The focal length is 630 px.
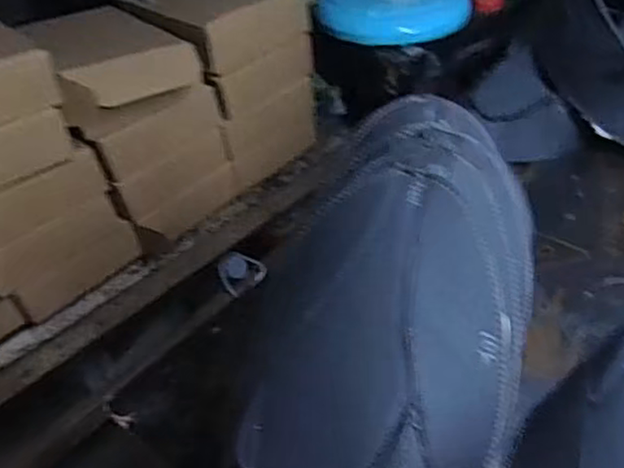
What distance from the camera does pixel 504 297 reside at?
0.394m

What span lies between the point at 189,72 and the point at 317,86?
0.314m

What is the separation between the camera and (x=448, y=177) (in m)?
0.426

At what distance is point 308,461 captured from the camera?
0.354 meters

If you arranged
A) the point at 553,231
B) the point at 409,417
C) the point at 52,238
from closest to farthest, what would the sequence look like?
1. the point at 409,417
2. the point at 553,231
3. the point at 52,238

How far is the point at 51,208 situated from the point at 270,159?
15.76 inches

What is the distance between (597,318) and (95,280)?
801 mm

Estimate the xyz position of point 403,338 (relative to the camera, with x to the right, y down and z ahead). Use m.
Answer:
(0.056, 0.063, 0.370)

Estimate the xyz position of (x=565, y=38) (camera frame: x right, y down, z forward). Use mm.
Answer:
(276, -207, 686)

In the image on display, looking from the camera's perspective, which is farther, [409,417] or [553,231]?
[553,231]

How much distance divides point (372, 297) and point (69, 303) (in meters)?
0.782

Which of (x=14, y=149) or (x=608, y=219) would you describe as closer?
(x=608, y=219)

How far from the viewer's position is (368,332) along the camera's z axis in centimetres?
38.4

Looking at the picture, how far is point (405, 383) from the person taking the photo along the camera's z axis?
0.358 metres

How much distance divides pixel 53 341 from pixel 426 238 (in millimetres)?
834

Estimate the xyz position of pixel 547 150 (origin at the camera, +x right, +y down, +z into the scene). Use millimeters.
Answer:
(267, -92, 705)

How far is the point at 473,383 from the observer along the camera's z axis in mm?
366

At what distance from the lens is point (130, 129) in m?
0.975

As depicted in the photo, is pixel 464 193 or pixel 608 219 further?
pixel 608 219

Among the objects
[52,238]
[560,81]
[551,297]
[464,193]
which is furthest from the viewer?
[52,238]

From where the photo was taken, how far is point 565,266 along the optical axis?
0.588 metres

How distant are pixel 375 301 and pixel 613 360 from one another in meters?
0.183

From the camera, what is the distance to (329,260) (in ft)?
1.396
